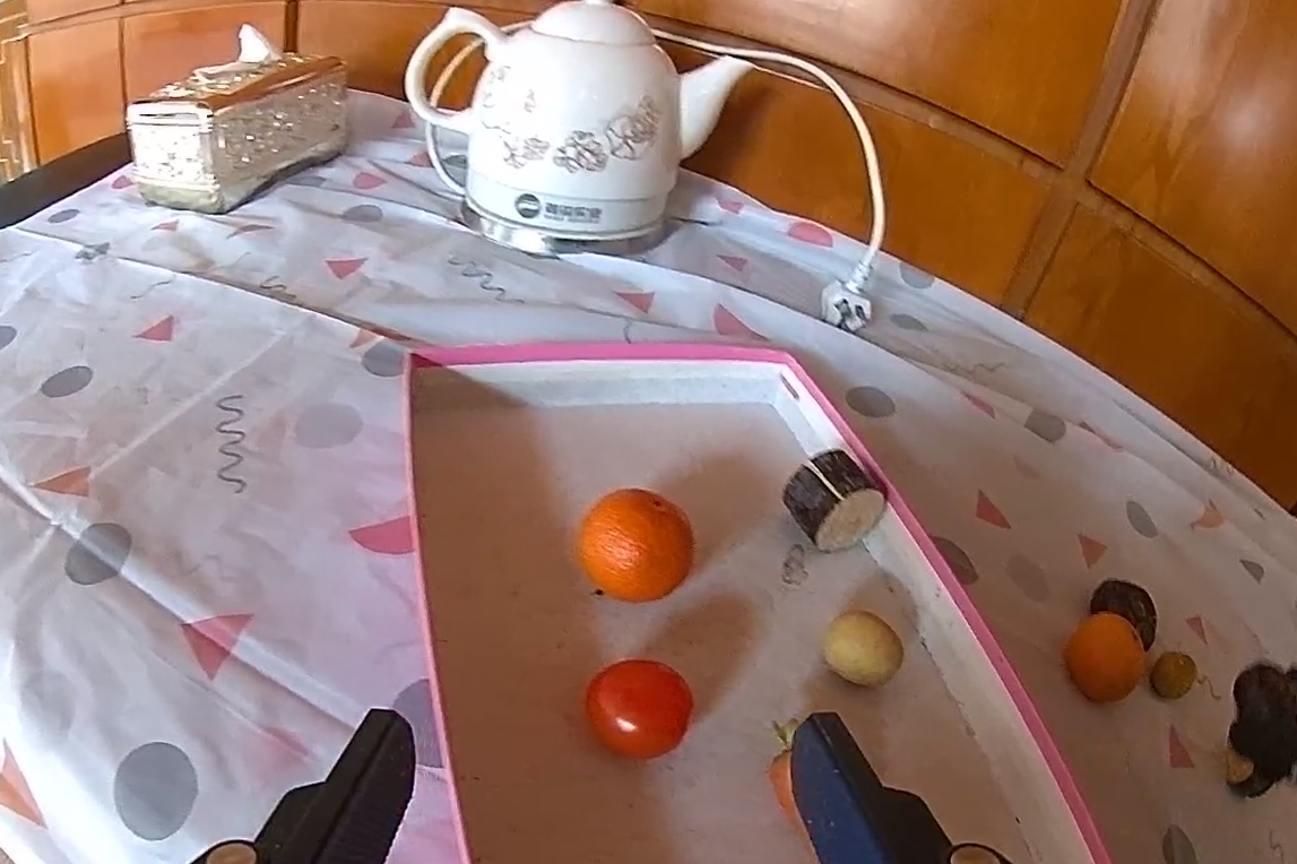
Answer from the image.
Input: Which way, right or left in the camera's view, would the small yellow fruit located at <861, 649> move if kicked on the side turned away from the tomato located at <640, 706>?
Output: left
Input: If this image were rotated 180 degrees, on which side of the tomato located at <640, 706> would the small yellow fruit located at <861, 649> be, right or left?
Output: left
